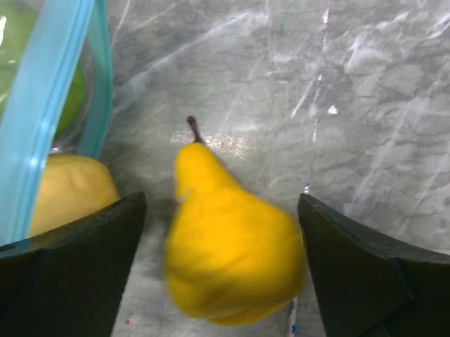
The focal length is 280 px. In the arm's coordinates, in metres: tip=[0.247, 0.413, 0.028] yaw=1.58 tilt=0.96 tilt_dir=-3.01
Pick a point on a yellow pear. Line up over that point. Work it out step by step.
Yellow pear: pixel (235, 259)
Spot straight below the gripper: (220, 201)
Error right in the picture ≈ 0.015 m
Error up in the picture ≈ -0.020 m
Picture right, in the arm's axes = (cos(yaw), sin(yaw)) = (cos(1.58), sin(1.58)) = (-0.009, 1.000)
Picture up, in the arm's axes = (-sin(yaw), cos(yaw)) = (-1.000, -0.009)
Move = error right × picture right + error up × picture up = 0.015 × (-0.009, 1.000) + (-0.020) × (-1.000, -0.009) = (0.020, 0.015) m
New position = tip + move = (0.247, 0.413) + (0.020, 0.015) = (0.267, 0.428) m
Length of the move = √(0.020² + 0.015²) = 0.025 m
Lined up to begin with (within 0.02 m)? 0.025 ≥ 0.02, so no
